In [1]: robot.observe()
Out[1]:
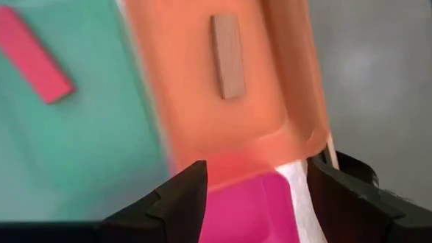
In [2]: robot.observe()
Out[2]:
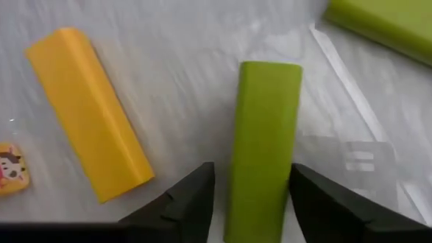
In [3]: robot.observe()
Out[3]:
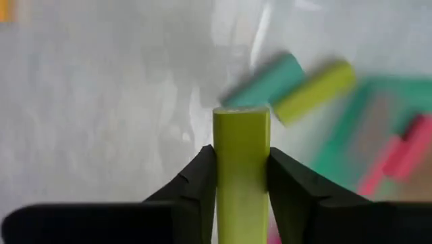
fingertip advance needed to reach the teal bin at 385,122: 0.122 m.
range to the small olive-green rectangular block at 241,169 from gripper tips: 0.014 m.
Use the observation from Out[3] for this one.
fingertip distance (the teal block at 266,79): 0.106 m.
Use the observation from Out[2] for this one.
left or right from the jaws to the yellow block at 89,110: Left.
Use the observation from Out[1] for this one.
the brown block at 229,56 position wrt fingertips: 0.012 m to the left, 0.044 m up and 0.146 m forward.
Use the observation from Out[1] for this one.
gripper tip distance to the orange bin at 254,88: 0.157 m.
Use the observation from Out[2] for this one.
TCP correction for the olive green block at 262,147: 0.000 m to the right and 0.022 m up.
